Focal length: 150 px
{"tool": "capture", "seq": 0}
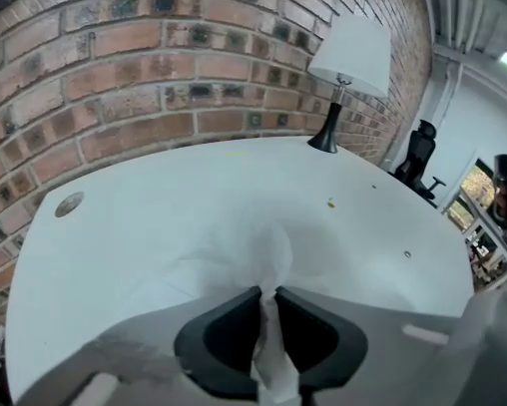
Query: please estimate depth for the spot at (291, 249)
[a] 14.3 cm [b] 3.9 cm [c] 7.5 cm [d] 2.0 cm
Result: a
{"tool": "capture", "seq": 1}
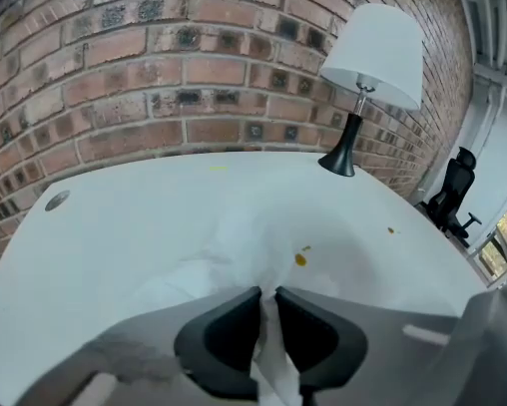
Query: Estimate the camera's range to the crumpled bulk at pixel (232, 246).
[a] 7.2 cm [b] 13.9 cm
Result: b
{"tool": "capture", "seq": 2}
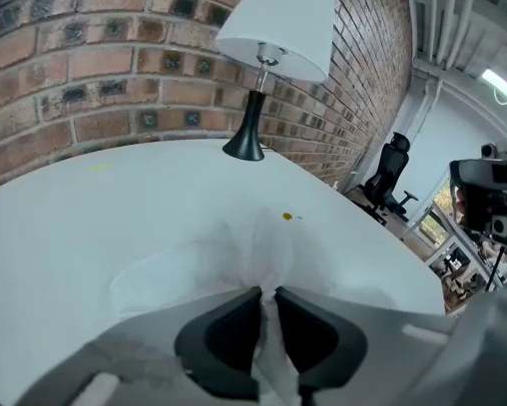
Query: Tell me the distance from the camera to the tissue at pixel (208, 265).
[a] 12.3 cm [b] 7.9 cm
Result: a
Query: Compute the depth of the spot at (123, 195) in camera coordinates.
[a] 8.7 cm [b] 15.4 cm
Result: b
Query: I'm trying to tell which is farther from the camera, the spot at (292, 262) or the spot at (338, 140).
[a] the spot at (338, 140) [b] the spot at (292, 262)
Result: a
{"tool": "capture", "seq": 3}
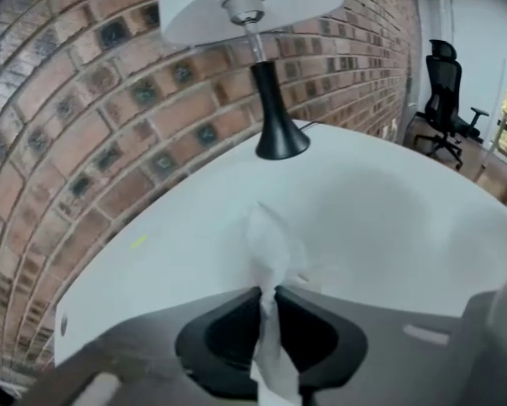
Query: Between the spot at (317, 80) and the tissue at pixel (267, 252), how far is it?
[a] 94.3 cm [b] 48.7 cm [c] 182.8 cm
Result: b
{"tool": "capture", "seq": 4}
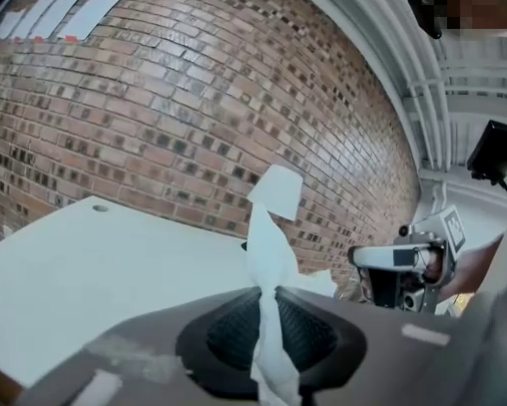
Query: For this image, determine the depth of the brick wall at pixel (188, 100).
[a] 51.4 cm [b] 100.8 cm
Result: a
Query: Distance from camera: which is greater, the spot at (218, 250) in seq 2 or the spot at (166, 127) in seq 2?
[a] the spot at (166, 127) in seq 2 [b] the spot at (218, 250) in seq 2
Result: a
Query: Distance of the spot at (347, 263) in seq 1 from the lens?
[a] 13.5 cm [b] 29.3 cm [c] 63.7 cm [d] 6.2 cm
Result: a
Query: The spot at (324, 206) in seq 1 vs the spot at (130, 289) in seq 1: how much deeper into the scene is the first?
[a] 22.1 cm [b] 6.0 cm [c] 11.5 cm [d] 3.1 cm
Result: c
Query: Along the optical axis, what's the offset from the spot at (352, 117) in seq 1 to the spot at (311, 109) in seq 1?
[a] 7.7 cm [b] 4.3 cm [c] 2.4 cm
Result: a
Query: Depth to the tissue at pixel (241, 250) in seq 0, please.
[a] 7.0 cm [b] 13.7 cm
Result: b
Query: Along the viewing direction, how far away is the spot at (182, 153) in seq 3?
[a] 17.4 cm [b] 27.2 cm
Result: b
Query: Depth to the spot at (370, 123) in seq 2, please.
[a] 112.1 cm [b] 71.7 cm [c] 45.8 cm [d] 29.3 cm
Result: a
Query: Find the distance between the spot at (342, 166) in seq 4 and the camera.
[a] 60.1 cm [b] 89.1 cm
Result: b
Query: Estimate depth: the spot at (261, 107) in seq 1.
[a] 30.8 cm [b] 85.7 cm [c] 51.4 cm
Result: a
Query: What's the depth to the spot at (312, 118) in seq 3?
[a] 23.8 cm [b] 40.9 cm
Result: b
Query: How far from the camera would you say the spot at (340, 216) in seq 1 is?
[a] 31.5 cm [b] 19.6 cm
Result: b
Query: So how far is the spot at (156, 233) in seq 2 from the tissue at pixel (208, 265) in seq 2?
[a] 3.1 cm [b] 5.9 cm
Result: b
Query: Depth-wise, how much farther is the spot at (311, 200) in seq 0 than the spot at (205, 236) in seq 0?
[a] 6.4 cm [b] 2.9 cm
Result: a
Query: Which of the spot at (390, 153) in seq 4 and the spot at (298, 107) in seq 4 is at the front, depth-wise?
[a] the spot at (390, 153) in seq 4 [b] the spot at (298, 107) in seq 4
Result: b
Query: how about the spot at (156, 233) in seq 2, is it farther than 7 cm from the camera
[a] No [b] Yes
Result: b
